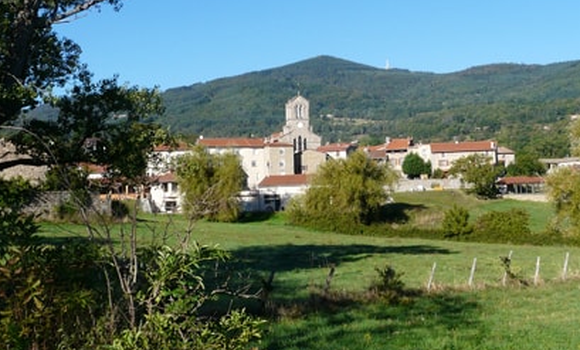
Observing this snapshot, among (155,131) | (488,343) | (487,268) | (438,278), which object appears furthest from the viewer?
(487,268)

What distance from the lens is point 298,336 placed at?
12.7 m

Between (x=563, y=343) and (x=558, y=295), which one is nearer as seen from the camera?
(x=563, y=343)

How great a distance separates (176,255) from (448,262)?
104ft

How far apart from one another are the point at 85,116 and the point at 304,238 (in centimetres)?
3707

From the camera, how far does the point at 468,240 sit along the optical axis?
183ft

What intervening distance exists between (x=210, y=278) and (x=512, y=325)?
12.1m

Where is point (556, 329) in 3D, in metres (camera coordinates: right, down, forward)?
(6.07, 3.53, 13.95)

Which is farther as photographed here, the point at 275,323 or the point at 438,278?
the point at 438,278

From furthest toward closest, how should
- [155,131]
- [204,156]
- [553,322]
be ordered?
[204,156] → [155,131] → [553,322]

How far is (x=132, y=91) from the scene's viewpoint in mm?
17846

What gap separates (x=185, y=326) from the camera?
5590 mm

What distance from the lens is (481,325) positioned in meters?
14.4

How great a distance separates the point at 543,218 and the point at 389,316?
218ft

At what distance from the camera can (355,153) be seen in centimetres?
7246

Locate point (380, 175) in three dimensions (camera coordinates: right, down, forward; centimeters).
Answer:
(1020, 1, 7055)

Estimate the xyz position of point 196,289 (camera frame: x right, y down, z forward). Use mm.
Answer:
(-898, 1113, 6239)

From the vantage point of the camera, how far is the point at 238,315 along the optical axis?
5760 millimetres

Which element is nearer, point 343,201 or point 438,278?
point 438,278

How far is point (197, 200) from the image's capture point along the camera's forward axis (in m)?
6.39

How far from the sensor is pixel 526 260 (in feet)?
127

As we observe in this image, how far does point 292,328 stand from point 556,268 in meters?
24.6

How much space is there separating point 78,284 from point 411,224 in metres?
64.2
